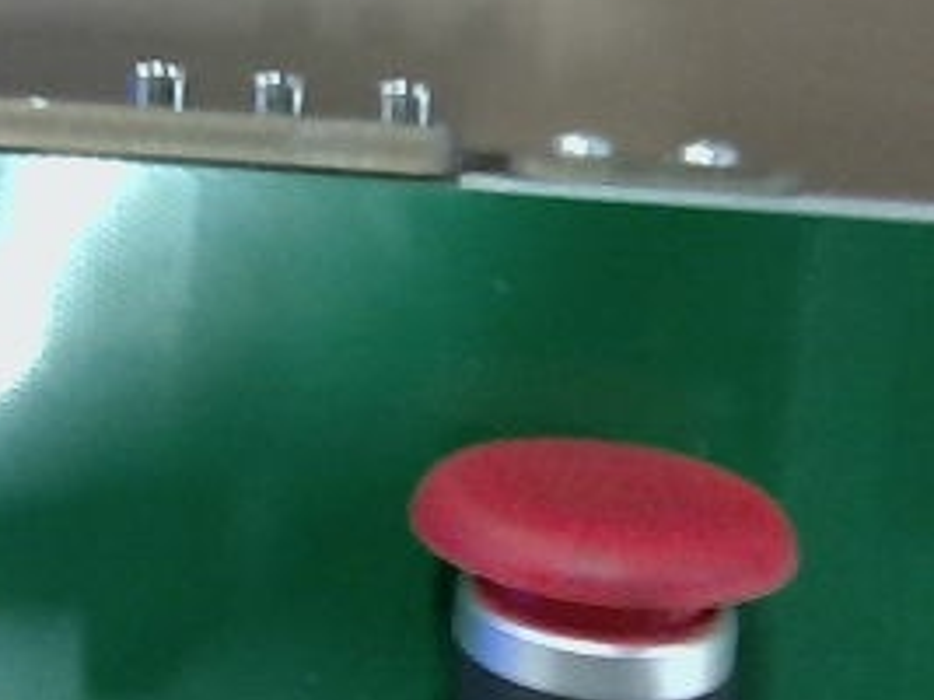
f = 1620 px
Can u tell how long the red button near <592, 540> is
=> 4.3 cm
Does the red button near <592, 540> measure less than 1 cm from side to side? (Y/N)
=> N
